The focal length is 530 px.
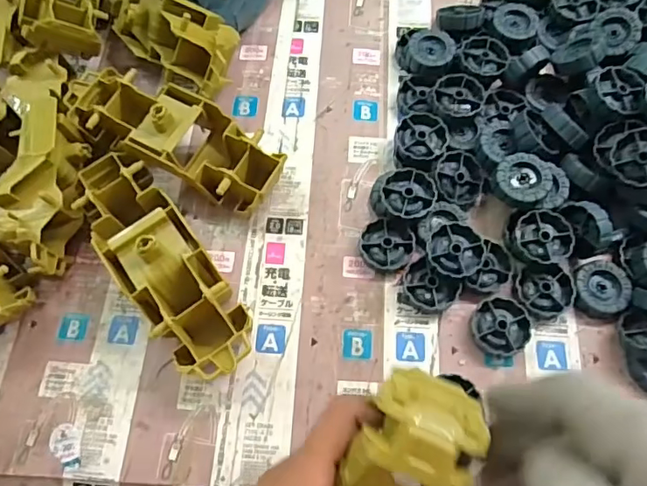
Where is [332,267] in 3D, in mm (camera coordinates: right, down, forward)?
(7, 18, 386)

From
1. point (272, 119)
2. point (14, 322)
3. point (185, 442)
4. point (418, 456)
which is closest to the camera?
point (418, 456)

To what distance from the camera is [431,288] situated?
367 mm

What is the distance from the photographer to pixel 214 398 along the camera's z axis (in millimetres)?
353

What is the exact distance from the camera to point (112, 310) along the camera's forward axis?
0.380 meters

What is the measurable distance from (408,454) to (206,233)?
22.5cm

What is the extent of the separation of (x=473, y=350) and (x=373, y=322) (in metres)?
0.070

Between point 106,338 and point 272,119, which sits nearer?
point 106,338

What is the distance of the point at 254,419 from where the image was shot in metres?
0.348

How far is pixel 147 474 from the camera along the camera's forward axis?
339mm

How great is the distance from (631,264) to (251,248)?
0.270m

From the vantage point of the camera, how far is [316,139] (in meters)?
0.426

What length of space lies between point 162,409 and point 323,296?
13.2 centimetres

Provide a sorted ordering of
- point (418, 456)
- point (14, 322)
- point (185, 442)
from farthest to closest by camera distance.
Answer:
point (14, 322) > point (185, 442) > point (418, 456)

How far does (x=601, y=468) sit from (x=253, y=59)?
38.6cm

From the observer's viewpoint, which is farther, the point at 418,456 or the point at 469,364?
the point at 469,364

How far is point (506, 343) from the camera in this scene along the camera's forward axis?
1.175ft

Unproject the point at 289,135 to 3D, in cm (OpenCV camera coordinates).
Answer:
(-2.7, -8.6, 42.7)

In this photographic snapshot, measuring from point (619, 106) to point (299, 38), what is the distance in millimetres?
260

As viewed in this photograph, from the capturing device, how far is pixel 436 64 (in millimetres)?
430

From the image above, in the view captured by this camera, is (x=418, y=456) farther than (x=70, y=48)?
No

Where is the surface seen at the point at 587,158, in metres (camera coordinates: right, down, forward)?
(0.193, -0.062, 0.389)

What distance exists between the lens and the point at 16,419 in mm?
355
